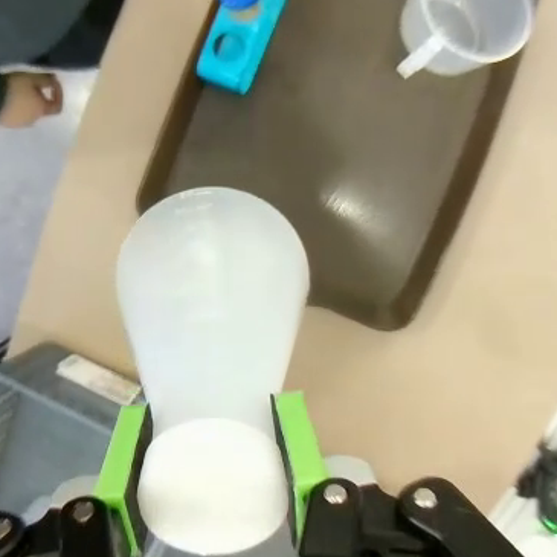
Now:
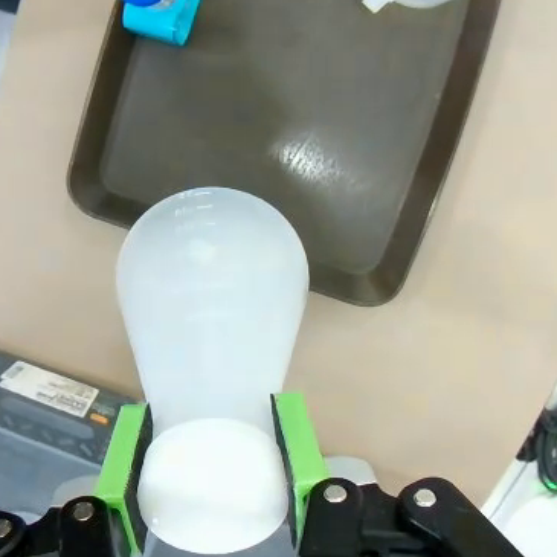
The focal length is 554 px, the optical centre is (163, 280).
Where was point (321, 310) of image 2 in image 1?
[345, 334]
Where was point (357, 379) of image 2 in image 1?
[373, 398]
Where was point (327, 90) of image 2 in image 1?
[363, 142]
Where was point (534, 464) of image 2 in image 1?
[533, 502]
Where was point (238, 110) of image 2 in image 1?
[287, 153]
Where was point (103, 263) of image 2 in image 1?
hidden
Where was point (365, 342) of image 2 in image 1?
[382, 365]
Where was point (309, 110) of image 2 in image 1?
[347, 158]
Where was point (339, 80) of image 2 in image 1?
[374, 133]
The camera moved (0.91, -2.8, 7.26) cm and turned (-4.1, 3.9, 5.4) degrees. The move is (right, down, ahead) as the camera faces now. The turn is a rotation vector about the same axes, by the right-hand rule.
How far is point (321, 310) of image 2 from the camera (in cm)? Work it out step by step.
In image 1: (345, 334)
Lens distortion: too large to triangulate
Depth by eye ~ 47.1 cm
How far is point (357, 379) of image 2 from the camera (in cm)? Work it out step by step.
In image 1: (373, 398)
Lens distortion: too large to triangulate
Depth by eye ~ 48.5 cm
